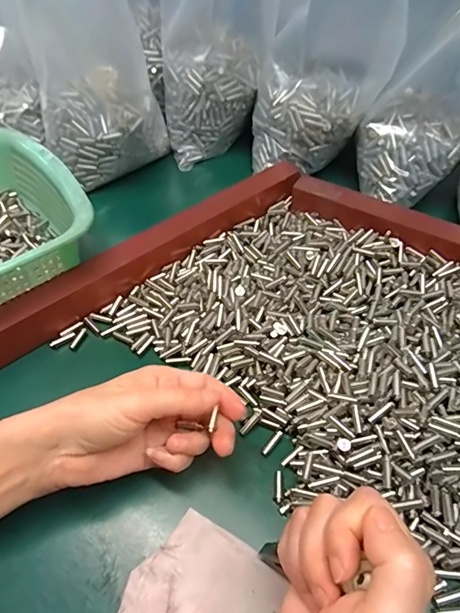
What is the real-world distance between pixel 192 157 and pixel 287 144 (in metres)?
0.122

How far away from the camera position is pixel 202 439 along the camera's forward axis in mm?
281

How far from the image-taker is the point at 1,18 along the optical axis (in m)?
0.475

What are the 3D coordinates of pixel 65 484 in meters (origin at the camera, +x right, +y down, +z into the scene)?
(-0.098, 0.107, 0.264)

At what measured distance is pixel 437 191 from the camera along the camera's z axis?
0.511 metres

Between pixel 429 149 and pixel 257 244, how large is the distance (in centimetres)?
19.0

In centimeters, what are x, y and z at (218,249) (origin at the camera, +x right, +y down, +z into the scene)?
(-1.0, -5.5, 43.4)

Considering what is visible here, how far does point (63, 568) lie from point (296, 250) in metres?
0.302

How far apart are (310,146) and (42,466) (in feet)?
1.304

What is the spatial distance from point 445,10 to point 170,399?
15.63 inches

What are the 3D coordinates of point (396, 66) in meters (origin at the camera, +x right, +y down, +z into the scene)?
(0.157, -0.226, 0.419)

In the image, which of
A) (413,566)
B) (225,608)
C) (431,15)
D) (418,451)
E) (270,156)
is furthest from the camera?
(270,156)

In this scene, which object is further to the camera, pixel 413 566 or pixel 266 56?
pixel 266 56

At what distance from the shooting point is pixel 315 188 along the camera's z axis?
1.496 ft

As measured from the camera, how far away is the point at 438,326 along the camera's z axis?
14.10 inches

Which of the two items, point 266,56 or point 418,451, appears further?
point 266,56

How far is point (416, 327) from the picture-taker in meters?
0.362

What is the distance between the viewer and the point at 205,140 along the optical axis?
21.02 inches

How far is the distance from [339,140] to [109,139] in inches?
9.56

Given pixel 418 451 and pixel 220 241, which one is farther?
pixel 220 241

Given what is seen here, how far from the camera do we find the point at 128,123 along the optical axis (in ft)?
1.534

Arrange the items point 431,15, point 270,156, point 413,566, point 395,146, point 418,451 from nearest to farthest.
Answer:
point 413,566, point 418,451, point 431,15, point 395,146, point 270,156

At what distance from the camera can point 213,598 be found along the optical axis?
10.06 inches
